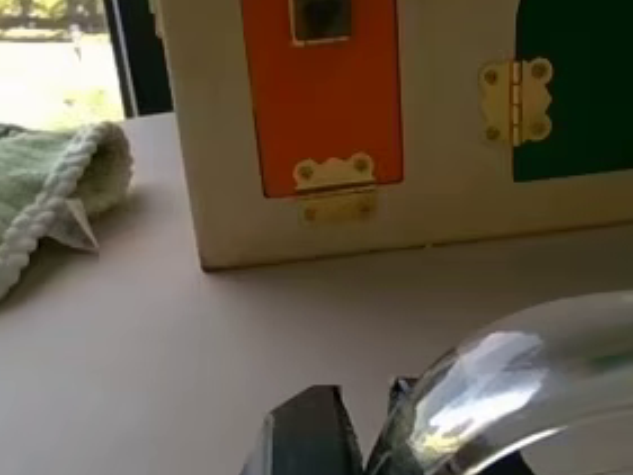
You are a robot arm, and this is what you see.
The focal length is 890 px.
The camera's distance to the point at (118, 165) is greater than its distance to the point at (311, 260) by 8.3 cm.
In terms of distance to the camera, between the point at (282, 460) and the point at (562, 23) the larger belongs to the point at (562, 23).
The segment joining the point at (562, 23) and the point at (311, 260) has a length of 11.1 cm.
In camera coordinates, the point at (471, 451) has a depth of 7.4 cm.
